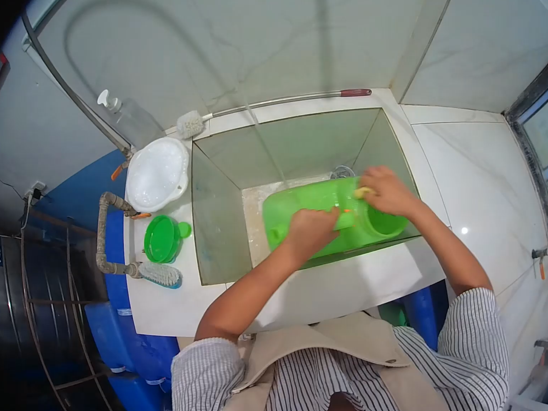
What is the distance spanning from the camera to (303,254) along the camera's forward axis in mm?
358

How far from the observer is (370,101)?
0.564m

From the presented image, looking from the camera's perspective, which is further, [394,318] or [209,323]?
[394,318]

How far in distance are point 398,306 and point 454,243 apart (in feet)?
2.598

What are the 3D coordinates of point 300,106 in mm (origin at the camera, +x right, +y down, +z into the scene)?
(69, -285, 582)

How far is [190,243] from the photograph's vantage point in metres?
0.517

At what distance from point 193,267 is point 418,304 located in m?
0.795

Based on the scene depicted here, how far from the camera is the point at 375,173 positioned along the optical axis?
0.398 meters

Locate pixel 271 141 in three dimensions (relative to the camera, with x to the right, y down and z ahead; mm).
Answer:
(-11, -211, 707)

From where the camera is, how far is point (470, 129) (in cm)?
49.6

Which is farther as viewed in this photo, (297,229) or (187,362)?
(297,229)

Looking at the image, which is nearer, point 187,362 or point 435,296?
point 187,362

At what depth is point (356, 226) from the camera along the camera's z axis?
459 mm

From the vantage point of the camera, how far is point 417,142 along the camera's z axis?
1.698 ft

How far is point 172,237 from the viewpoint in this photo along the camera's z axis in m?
0.488

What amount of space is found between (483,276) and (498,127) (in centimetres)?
70.6

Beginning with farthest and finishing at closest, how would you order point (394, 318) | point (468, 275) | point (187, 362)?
point (394, 318) > point (468, 275) > point (187, 362)

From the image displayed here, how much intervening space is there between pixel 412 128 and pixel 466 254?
432 millimetres

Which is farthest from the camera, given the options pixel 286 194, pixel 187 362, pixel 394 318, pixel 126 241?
pixel 394 318

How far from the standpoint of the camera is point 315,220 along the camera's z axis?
385 millimetres

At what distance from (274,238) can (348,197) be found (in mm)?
185

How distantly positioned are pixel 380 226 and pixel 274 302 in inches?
13.58

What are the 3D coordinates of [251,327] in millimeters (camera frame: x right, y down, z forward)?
(-59, 280, 450)
